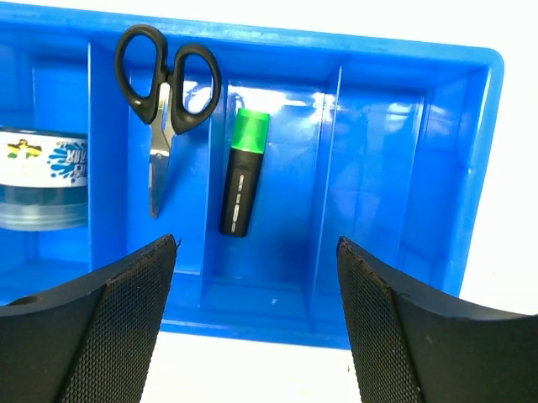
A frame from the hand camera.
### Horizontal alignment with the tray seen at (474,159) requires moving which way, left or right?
right

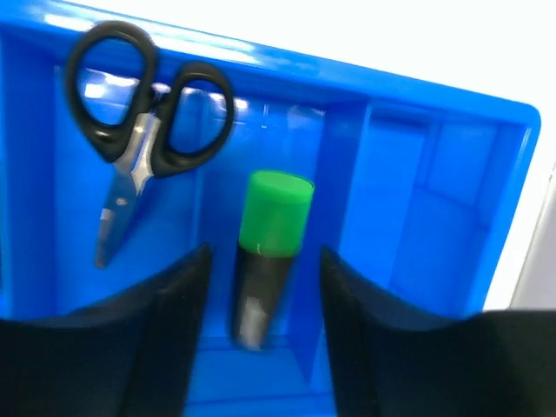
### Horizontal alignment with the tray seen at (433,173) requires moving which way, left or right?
right

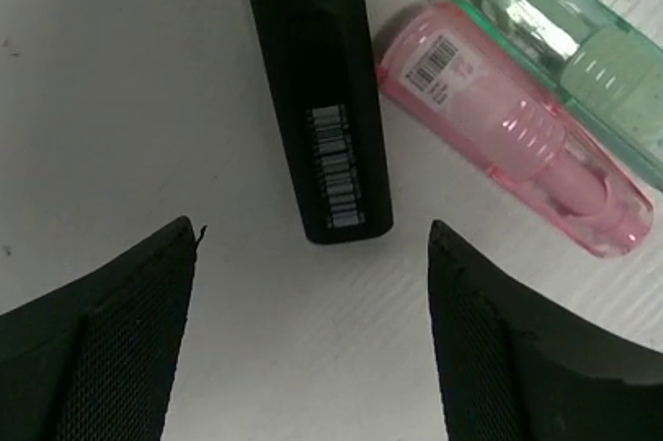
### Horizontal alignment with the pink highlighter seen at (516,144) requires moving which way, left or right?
right

